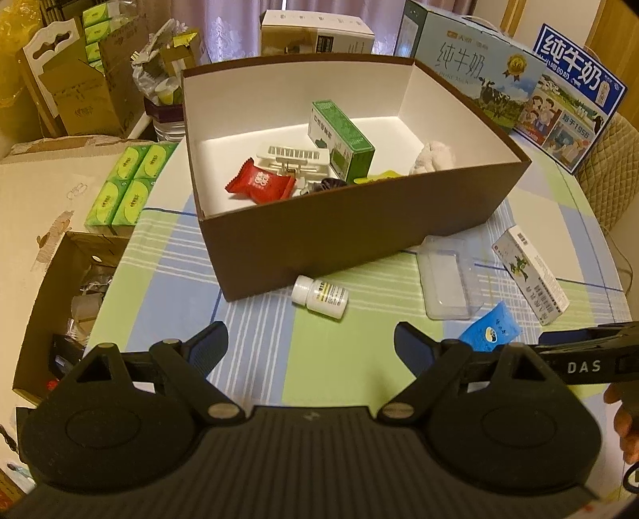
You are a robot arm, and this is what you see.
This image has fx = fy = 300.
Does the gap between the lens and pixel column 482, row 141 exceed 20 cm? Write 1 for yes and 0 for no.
1
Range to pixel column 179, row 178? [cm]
Approximately 34.3 cm.
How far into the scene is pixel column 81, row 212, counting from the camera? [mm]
Approximately 626 mm.
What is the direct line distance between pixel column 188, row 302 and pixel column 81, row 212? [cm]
Approximately 64.6 cm.
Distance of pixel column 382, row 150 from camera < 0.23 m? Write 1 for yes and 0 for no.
0
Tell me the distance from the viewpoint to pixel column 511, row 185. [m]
Approximately 0.287 m.
